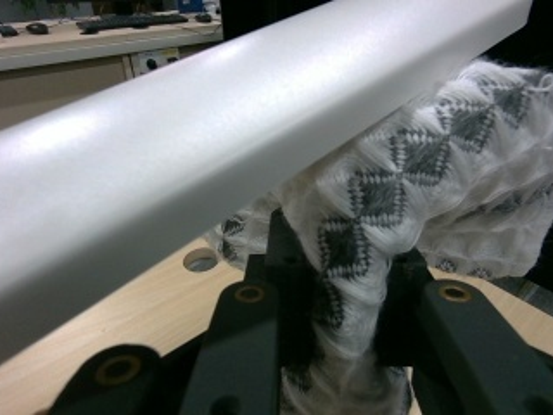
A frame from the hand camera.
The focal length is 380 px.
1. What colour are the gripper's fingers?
The gripper's fingers are black.
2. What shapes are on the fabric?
Dark grey diamonds
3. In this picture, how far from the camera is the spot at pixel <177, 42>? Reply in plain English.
Its depth is about 154.2 centimetres.
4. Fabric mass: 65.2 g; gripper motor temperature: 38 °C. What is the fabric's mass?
65.2 g
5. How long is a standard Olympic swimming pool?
A standard Olympic swimming pool is 50 metres long.
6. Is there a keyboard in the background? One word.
Yes
